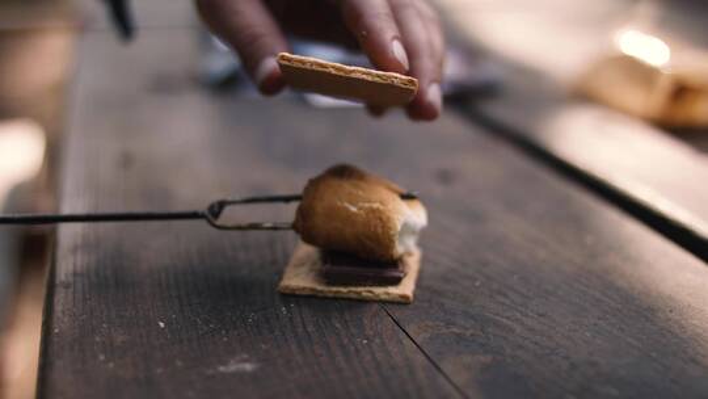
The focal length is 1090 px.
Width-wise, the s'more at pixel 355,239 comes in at 0.067 metres.
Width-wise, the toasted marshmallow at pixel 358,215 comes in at 0.036 metres.
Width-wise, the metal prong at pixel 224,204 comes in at 0.015 metres.
